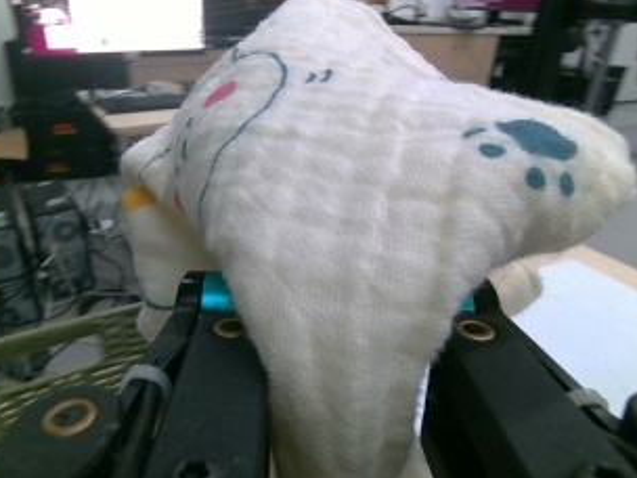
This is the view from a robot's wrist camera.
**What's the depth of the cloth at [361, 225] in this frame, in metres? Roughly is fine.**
0.07

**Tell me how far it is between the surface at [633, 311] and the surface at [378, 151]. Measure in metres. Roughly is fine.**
0.69

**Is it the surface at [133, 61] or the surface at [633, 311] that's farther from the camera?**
surface at [133, 61]

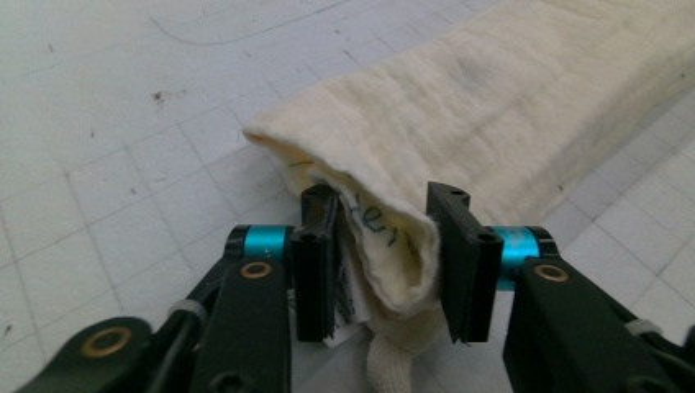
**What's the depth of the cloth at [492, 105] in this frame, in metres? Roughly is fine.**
0.10

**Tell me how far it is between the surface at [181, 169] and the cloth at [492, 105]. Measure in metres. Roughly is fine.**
0.10

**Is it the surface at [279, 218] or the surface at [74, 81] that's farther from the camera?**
surface at [74, 81]

